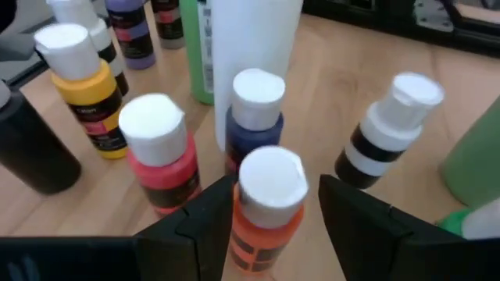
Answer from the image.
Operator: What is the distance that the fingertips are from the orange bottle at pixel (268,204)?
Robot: The gap is 2.1 centimetres.
